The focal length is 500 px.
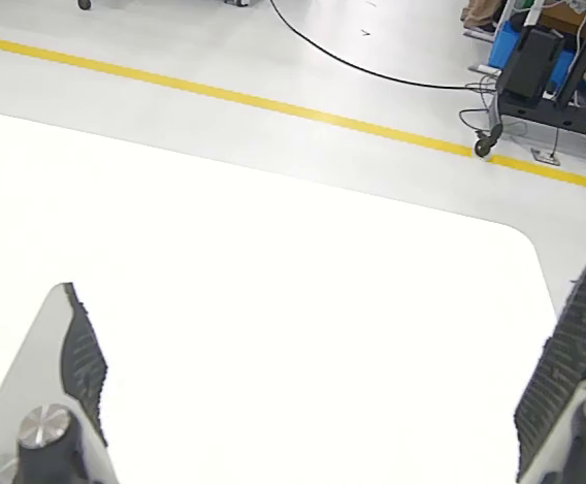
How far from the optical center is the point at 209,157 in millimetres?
1778

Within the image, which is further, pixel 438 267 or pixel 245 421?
pixel 438 267

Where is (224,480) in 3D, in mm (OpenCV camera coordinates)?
(-38, 138, 282)

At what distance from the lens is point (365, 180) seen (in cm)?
180.6

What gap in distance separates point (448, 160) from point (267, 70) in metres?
0.99

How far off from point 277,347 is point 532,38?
215.0cm

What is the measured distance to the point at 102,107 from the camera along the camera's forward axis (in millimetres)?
1936

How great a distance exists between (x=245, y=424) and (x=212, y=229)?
0.611 feet

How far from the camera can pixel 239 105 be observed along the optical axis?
210.5 centimetres

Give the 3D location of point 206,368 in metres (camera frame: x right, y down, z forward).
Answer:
(-0.056, 0.085, 0.334)

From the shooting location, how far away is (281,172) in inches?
69.93

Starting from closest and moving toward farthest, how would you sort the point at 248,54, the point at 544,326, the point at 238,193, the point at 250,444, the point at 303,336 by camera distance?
the point at 250,444 < the point at 303,336 < the point at 544,326 < the point at 238,193 < the point at 248,54

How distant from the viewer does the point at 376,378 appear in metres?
0.35

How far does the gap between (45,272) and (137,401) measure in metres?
0.14

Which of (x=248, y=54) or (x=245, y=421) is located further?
(x=248, y=54)

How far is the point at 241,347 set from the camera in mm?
350

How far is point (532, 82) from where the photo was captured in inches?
83.22

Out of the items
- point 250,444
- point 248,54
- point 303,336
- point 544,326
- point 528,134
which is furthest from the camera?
point 248,54

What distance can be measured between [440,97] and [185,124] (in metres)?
1.33

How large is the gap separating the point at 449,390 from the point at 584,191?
2030 mm

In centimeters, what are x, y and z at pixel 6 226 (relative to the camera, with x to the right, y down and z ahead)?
(-23.2, -1.5, 39.9)

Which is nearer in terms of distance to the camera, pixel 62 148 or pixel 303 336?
pixel 303 336

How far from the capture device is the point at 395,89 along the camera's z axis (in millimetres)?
2495
